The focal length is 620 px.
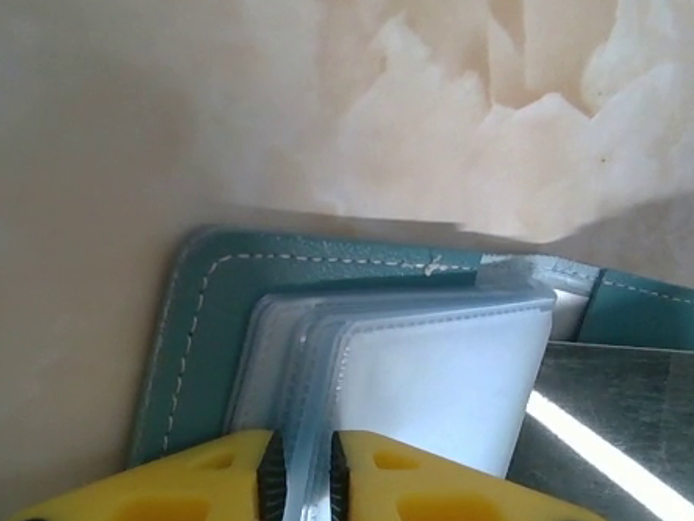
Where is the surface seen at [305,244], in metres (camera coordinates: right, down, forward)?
(-0.006, -0.002, 0.086)

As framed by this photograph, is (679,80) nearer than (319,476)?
No

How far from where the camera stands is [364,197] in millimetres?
95

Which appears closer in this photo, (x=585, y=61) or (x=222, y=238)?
(x=222, y=238)

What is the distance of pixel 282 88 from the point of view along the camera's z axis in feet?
0.26

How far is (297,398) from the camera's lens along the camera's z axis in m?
0.09

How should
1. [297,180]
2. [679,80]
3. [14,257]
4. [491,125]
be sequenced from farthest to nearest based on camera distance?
[679,80] > [491,125] > [297,180] > [14,257]

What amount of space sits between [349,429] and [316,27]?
0.189 feet

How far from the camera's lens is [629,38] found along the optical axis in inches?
5.01

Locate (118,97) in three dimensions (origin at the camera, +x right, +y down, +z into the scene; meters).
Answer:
(-0.025, -0.018, 0.064)

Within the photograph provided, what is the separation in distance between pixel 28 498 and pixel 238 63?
0.06 metres

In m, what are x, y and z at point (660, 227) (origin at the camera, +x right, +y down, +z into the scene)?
(0.085, -0.009, 0.173)

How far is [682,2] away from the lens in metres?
0.14

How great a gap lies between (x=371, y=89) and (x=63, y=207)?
1.78 inches

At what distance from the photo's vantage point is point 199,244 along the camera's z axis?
76 millimetres

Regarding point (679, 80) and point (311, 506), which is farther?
point (679, 80)

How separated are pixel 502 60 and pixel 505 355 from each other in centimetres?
5.2

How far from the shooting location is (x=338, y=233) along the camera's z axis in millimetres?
94

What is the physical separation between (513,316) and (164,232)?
6.5 centimetres

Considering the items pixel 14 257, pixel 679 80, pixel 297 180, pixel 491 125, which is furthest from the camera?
pixel 679 80

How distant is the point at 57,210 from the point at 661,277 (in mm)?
175

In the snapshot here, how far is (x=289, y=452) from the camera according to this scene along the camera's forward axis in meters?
0.09

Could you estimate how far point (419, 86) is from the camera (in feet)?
0.31
